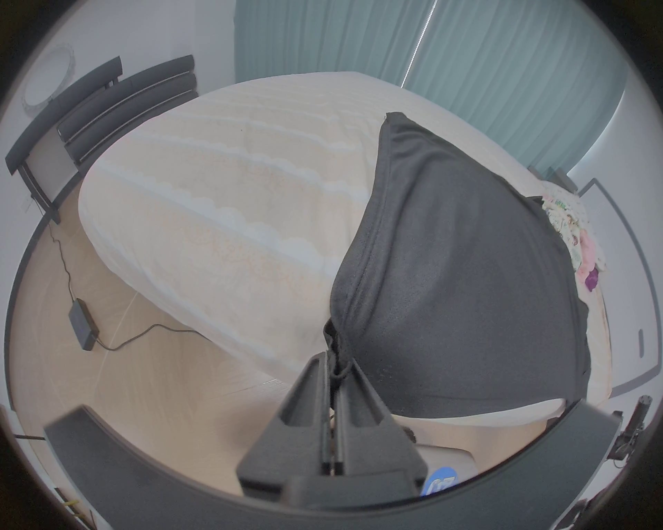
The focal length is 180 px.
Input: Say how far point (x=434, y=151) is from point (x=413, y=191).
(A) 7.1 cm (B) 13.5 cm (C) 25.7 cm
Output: B
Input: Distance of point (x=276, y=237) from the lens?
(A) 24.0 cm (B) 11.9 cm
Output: B
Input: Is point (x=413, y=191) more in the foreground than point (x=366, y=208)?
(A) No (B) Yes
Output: A
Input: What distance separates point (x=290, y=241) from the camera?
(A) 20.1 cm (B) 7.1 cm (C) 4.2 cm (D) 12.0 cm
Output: D
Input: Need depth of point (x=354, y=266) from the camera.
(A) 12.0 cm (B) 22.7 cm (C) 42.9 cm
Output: A
